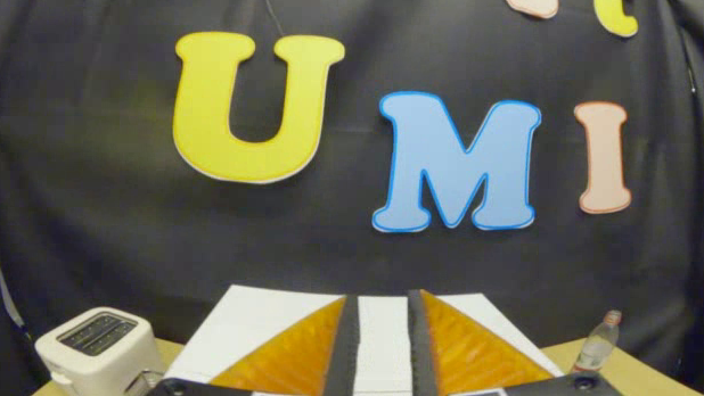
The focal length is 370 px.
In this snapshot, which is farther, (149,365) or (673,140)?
(673,140)

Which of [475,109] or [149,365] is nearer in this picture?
[149,365]

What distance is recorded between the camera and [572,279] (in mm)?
771

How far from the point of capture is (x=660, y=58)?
743 mm

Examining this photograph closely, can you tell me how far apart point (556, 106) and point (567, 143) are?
0.353 feet

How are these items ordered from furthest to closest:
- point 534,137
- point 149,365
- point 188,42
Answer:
point 534,137 → point 188,42 → point 149,365

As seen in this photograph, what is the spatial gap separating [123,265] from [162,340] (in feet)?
0.682

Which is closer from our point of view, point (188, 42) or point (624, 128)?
point (188, 42)

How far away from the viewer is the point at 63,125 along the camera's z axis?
1.964 ft

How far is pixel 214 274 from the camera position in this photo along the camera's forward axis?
0.678 metres

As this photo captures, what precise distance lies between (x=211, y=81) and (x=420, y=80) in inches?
17.13

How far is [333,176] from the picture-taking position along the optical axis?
70.4 cm

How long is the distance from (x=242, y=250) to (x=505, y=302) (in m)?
0.585

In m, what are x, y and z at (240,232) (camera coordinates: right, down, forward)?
(-0.214, 0.082, 0.682)

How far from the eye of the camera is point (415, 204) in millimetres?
727

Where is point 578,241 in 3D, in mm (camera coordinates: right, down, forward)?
(544, 148, 767)

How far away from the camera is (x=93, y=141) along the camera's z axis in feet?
2.027

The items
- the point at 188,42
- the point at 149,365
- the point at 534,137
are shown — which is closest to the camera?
the point at 149,365

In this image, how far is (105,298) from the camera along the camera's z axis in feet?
2.137

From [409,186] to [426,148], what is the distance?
0.310ft

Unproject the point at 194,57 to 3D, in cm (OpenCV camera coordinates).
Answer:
(-33.2, -31.1, 64.5)

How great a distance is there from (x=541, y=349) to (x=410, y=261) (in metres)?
0.478

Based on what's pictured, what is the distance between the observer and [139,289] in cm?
65.8
